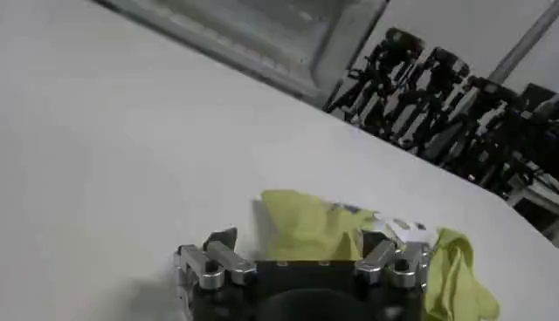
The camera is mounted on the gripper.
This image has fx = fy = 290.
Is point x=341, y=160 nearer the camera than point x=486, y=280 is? No.
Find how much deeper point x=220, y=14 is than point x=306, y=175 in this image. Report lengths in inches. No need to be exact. 36 in.
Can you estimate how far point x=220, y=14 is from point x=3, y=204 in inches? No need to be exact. 52 in.
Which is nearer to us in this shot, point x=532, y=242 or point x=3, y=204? Point x=3, y=204.
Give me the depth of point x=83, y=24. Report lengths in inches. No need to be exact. 17 in.
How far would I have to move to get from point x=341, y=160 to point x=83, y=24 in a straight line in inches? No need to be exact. 18 in.
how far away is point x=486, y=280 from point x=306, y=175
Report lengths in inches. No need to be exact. 11 in.
